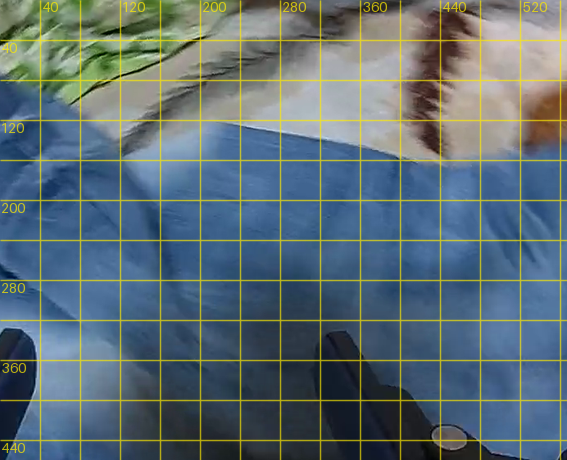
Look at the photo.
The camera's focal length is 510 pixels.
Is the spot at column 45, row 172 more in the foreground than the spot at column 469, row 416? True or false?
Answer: false
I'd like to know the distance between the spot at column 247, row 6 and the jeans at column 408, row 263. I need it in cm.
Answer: Close to 30.0 centimetres.
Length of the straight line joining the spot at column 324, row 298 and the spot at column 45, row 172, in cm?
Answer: About 15.2 centimetres apart.
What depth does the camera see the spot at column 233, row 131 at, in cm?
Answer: I'd say 27.4 centimetres.
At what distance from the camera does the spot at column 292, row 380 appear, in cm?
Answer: The depth is 19.5 centimetres.
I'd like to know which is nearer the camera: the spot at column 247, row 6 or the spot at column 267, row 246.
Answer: Looks like the spot at column 267, row 246.
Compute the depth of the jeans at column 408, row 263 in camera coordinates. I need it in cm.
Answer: Around 21.6 centimetres.
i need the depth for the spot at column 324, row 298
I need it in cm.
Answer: The depth is 21.9 centimetres.
